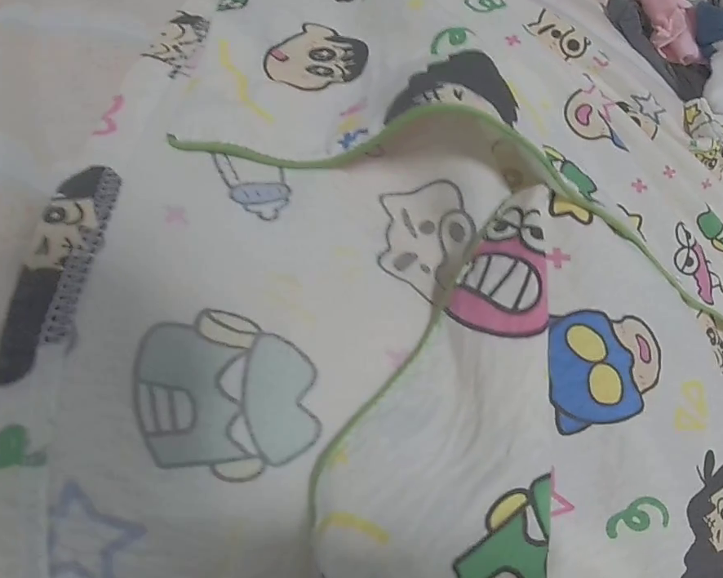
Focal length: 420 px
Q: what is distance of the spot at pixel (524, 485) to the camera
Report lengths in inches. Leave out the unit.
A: 3.6
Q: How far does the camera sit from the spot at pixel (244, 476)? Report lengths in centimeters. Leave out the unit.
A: 9.7
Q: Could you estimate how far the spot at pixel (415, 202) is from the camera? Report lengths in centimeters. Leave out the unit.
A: 15.6
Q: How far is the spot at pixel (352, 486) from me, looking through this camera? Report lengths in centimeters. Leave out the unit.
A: 9.7
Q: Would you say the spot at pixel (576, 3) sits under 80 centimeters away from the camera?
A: Yes
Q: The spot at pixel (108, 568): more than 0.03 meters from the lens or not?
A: Yes
